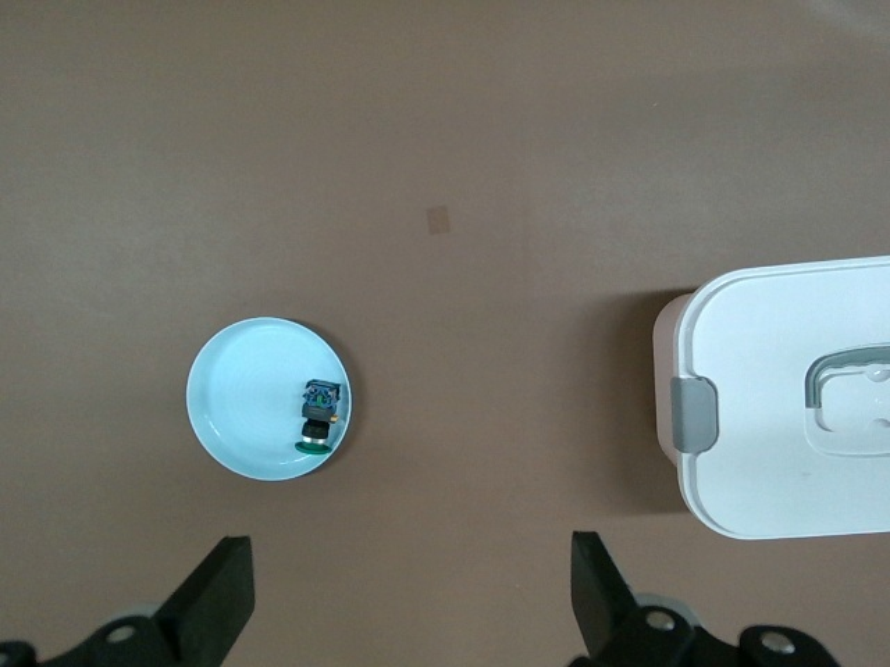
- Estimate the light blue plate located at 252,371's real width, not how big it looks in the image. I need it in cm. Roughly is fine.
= 18
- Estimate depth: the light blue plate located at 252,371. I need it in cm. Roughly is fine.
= 61
